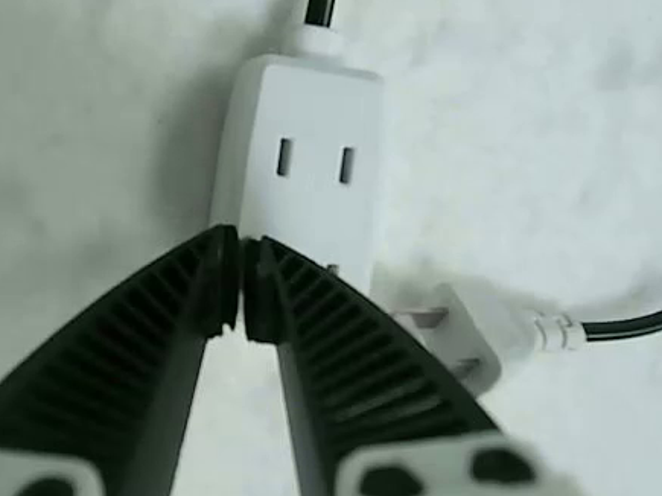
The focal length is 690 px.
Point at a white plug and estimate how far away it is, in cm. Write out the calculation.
Pixel: (299, 175)
Edge pixels: (220, 142), (379, 165)
Span in the image = √((379 - 220)² + (165 - 142)²) = 161 px
Physical span ≈ 3.6 cm
Depth = focal length × physical span / span in the image = 690 × 3.6 / 161 = 15.4 cm
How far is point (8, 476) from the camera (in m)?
0.08
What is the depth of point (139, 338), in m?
0.10
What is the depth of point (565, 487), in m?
0.08
